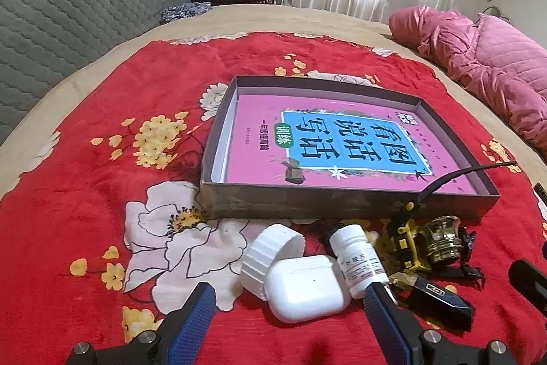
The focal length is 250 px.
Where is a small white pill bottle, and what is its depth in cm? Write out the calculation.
Position in the image: (360, 266)
Opposite edges: (339, 268), (375, 251)
Apparent size = √((375 - 339)² + (268 - 251)²) = 40 px
Real size ≈ 2.6 cm
Depth = focal length × real size / apparent size = 250 × 2.6 / 40 = 16.2 cm
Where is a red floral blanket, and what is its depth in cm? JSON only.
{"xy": [101, 241], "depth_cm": 16.1}
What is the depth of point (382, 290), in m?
0.106
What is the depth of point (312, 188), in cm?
17.7
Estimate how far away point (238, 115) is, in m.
0.285
